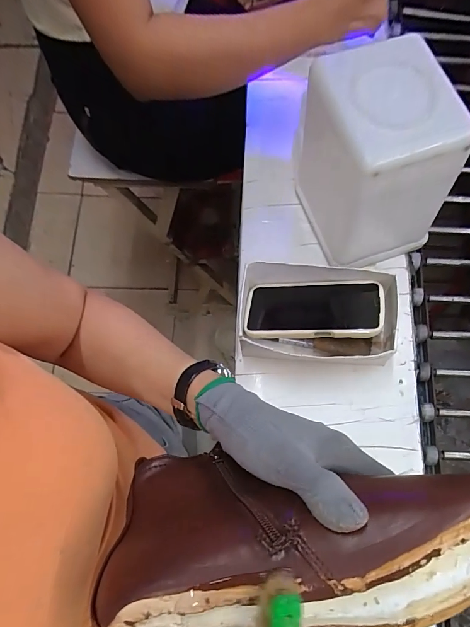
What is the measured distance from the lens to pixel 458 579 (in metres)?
0.151

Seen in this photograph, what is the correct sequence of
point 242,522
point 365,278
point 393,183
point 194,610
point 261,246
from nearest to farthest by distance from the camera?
1. point 194,610
2. point 242,522
3. point 393,183
4. point 365,278
5. point 261,246

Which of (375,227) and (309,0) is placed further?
(309,0)

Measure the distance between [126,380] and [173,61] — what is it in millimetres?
415

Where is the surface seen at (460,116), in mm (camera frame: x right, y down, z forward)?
(226, -183, 385)

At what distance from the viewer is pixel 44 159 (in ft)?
6.363

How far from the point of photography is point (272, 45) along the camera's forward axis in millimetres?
539

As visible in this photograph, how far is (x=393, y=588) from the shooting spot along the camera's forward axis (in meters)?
0.143

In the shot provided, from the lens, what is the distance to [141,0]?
50.4 cm

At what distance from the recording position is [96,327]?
322 millimetres

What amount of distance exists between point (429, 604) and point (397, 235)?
428 mm

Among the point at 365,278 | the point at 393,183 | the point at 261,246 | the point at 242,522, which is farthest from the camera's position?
the point at 261,246

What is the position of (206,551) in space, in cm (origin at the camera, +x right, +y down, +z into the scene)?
(-1.6, 12.2, 16.0)

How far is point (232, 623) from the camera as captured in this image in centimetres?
14.7

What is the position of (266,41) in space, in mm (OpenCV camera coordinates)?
(48, -309, 535)

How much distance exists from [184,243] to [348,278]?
0.715 metres

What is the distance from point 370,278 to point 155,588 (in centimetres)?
40.1

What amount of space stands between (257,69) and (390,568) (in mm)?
594

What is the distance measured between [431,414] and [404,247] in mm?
231

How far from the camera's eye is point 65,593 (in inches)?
7.57

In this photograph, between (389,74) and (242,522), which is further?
(389,74)

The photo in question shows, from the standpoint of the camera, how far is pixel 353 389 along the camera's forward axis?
0.425 metres

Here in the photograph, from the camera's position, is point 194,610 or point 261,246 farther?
point 261,246
